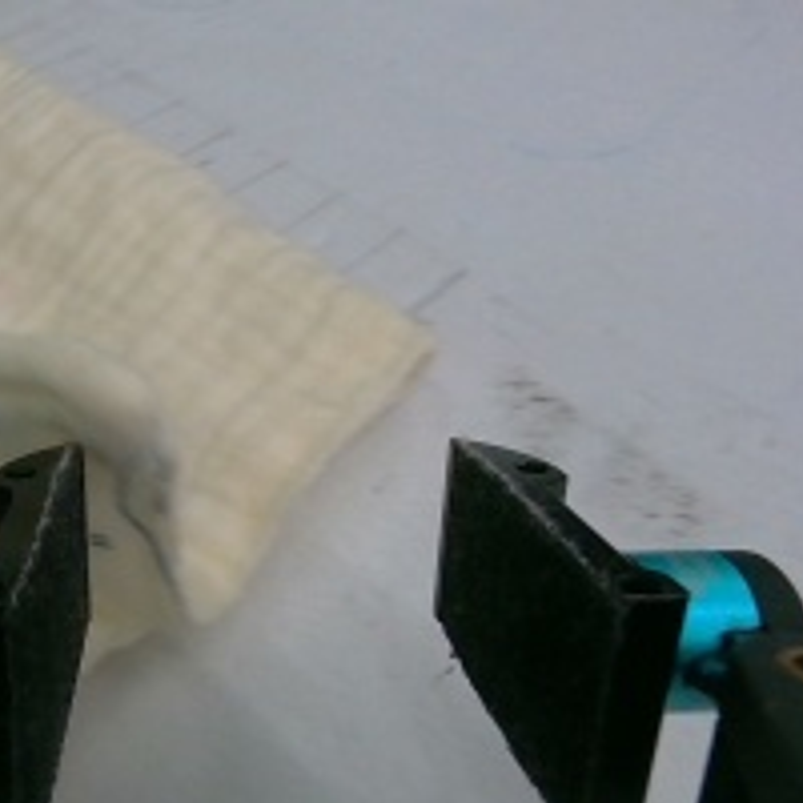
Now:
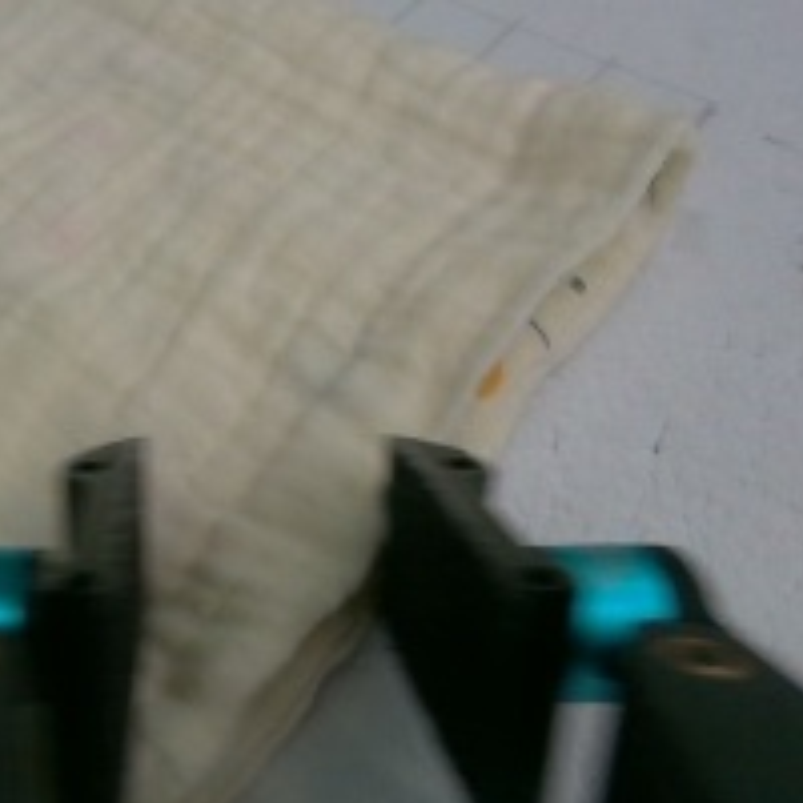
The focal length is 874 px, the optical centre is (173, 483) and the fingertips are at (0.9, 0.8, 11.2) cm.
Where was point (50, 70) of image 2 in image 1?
out of view
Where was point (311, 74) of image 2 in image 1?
[166, 234]
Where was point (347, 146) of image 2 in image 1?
[190, 298]
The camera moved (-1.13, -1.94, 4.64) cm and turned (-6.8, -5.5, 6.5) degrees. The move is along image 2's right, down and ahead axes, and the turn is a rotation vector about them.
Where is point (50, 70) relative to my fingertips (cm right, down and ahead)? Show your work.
Match in image 1: out of view, so can't triangulate
Depth ≈ 16.5 cm
Right of the camera = (x - centre x) · depth / focal length = (50 - 173) · 16.5 / 874 = -2.3 cm
Down from the camera = (y - centre y) · depth / focal length = (70 - 483) · 16.5 / 874 = -7.8 cm
From the fingertips = (right, down, depth) - fingertips = (-2.3, -7.8, 16.5) - (0.9, 0.8, 11.2) = (-3.2, -8.6, 5.3) cm
Between the fingers? no
